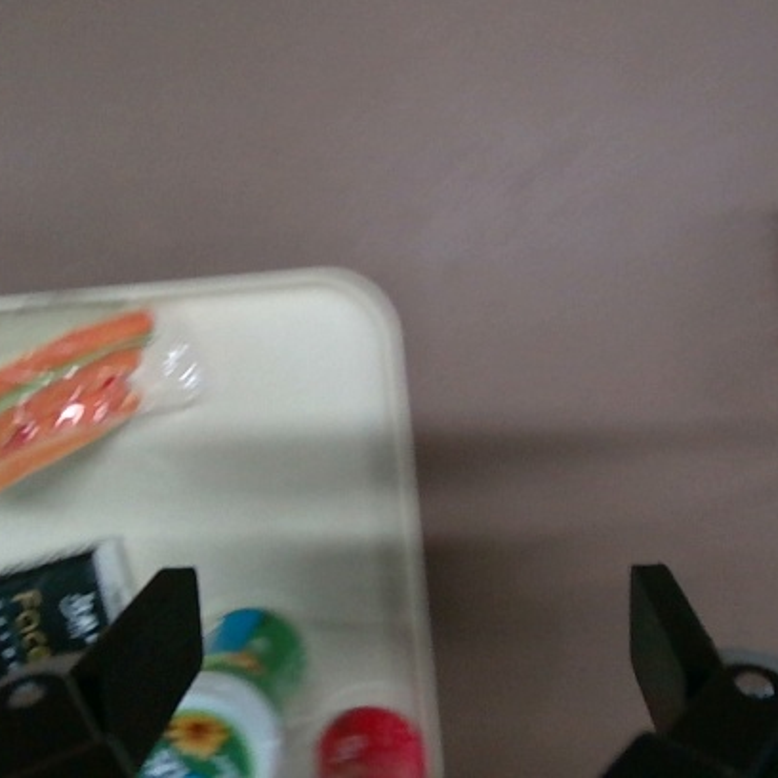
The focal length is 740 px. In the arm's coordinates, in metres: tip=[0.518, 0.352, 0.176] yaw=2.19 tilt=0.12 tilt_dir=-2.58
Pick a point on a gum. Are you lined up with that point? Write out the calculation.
Gum: at (222, 714)
Spot straight below the gripper: (447, 430)
Gap right in the picture ~ -0.081 m
Gap up in the picture ~ -0.088 m
Picture right, in the arm's axes = (cos(yaw), sin(yaw)) = (cos(2.19), sin(2.19)) = (-0.580, 0.814)
Picture up, in the arm's axes = (-sin(yaw), cos(yaw)) = (-0.814, -0.580)
Move = gap right * picture right + gap up * picture up = -0.081 * (-0.580, 0.814) + (-0.088) * (-0.814, -0.580) = (0.119, -0.015) m
Goal = tip + move = (0.518, 0.352) + (0.119, -0.015) = (0.637, 0.337) m
Length of the move = sqrt(0.119**2 + (-0.015)**2) = 0.120 m
Lined up (within 0.02 m)? 0.120 >= 0.02, so no
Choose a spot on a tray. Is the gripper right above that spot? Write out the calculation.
Tray: at (288, 435)
Spot straight below the gripper: (447, 430)
Gap right in the picture ~ -0.074 m
Gap up in the picture ~ 0.000 m
Picture right, in the arm's axes = (cos(yaw), sin(yaw)) = (cos(2.19), sin(2.19)) = (-0.580, 0.814)
Picture up, in the arm's axes = (-sin(yaw), cos(yaw)) = (-0.814, -0.580)
Move = gap right * picture right + gap up * picture up = -0.074 * (-0.580, 0.814) + 0.000 * (-0.814, -0.580) = (0.043, -0.060) m
Goal = tip + move = (0.518, 0.352) + (0.043, -0.060) = (0.561, 0.292) m
Length of the move = sqrt(0.043**2 + (-0.060)**2) = 0.074 m
Lined up (within 0.02 m)? 0.074 >= 0.02, so no
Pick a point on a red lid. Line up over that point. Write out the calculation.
Red lid: at (370, 744)
Spot straight below the gripper: (447, 430)
Gap right in the picture ~ -0.036 m
Gap up in the picture ~ -0.134 m
Picture right, in the arm's axes = (cos(yaw), sin(yaw)) = (cos(2.19), sin(2.19)) = (-0.580, 0.814)
Picture up, in the arm's axes = (-sin(yaw), cos(yaw)) = (-0.814, -0.580)
Move = gap right * picture right + gap up * picture up = -0.036 * (-0.580, 0.814) + (-0.134) * (-0.814, -0.580) = (0.130, 0.048) m
Goal = tip + move = (0.518, 0.352) + (0.130, 0.048) = (0.648, 0.400) m
Length of the move = sqrt(0.130**2 + 0.048**2) = 0.139 m
Lined up before the move (within 0.02 m)? 0.139 >= 0.02, so no
